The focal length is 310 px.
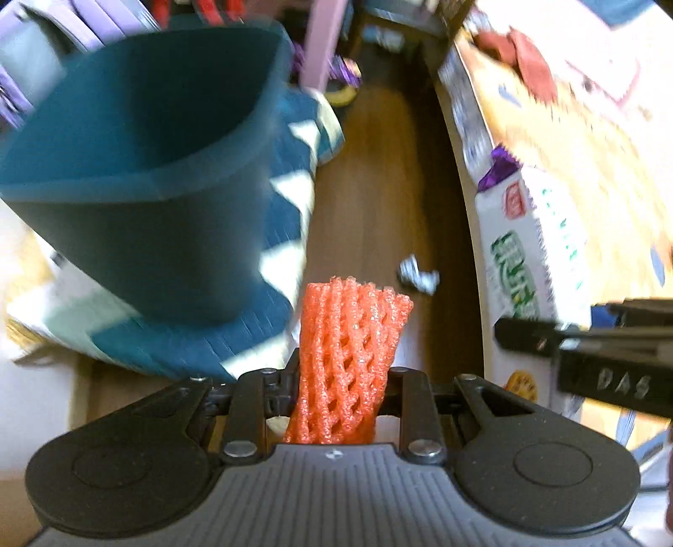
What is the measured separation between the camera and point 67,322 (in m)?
0.326

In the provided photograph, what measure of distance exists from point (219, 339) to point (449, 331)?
2.257 ft

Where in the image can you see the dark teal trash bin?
(142, 168)

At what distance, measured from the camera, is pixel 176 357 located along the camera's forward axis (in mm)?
351

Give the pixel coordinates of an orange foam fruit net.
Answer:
[351, 357]

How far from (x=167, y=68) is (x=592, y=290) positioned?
2.715 feet

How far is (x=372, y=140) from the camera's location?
3.609 ft

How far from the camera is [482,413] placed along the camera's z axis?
0.070 metres

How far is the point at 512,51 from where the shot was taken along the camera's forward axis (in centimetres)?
84.3

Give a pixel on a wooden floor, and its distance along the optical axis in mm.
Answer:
[378,189], 1006 mm

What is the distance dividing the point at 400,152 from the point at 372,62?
71.4 centimetres

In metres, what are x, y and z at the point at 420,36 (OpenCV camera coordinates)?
(0.329, -0.919, 0.890)

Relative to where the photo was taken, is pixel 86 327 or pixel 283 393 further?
pixel 86 327

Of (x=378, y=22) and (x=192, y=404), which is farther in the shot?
(x=378, y=22)

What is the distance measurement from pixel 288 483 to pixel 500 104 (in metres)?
1.010

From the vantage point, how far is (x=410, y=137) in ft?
3.764

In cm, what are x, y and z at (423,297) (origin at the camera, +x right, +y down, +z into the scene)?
(26.1, 4.6, 88.2)

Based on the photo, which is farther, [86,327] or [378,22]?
[378,22]

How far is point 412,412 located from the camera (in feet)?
0.244

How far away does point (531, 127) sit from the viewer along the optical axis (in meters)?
0.721
